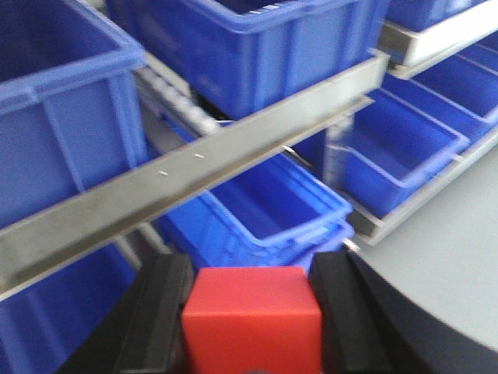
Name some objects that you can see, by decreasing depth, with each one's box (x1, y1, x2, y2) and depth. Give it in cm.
1. blue plastic bin: [340, 89, 468, 217]; 142.3 cm
2. blue plastic bin: [160, 155, 352, 269]; 108.1 cm
3. blue plastic bin: [107, 0, 388, 119]; 54.4 cm
4. blue plastic bin: [0, 0, 147, 228]; 41.3 cm

